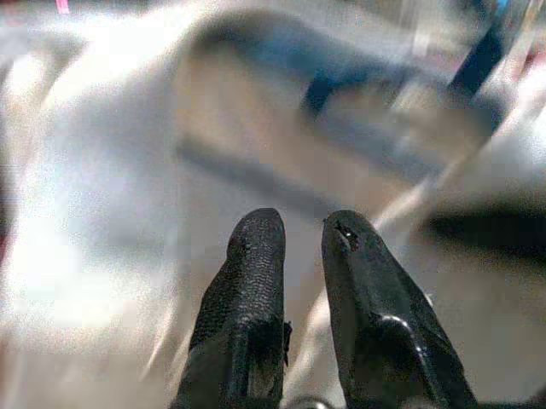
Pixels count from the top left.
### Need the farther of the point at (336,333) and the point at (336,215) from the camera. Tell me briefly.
That's the point at (336,215).

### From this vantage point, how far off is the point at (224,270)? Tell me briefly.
About 0.071m from the camera.

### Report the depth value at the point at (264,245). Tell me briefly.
Maybe 0.075m.

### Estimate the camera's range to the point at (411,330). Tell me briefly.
Looks like 0.059m.

